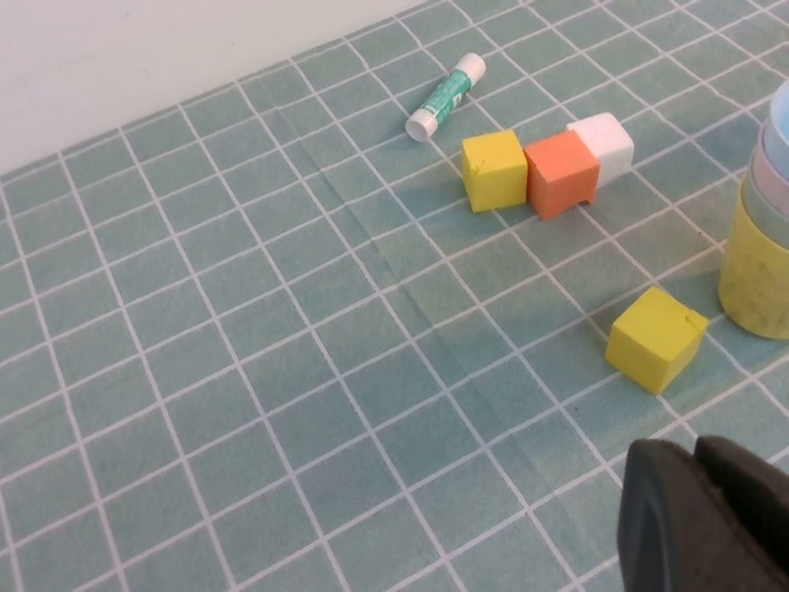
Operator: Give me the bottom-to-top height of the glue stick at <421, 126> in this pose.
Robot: 19 mm
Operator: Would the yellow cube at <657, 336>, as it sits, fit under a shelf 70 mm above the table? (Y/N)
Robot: Y
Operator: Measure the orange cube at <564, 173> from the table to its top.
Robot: 36 mm
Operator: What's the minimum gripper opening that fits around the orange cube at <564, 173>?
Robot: 43 mm
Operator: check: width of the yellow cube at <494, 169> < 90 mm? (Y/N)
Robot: Y
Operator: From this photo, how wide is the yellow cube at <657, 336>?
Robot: 43 mm
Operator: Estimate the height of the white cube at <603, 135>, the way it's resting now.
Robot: 30 mm
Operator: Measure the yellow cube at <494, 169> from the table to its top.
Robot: 36 mm
